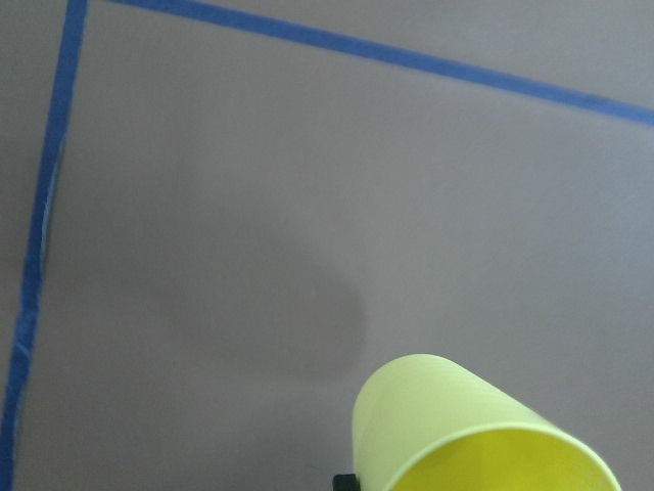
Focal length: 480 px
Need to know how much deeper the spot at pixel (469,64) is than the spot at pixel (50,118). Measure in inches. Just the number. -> 1.5
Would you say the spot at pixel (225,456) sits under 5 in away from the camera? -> No
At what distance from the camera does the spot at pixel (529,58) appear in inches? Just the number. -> 10.8
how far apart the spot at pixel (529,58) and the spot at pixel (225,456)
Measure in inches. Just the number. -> 10.8
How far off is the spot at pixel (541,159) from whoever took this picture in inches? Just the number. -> 10.8
